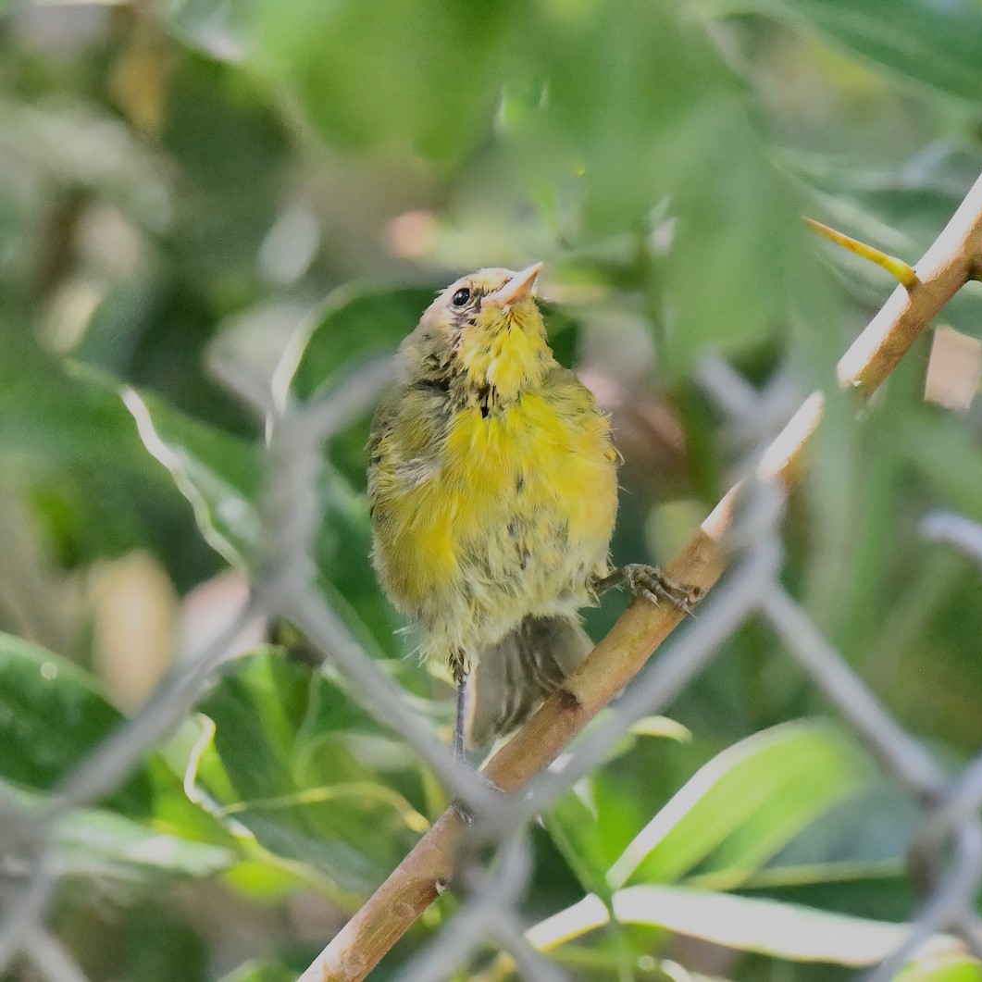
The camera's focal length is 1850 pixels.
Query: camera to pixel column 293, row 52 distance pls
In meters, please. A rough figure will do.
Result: 0.23 m
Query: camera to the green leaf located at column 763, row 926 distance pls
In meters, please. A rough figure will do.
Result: 0.40 m
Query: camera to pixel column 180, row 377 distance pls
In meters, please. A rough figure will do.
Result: 0.54 m
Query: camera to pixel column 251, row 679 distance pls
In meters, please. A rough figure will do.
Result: 0.43 m
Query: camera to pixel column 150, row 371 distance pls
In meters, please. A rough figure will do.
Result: 0.54 m
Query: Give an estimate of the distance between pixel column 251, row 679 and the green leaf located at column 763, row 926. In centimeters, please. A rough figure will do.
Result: 13 cm
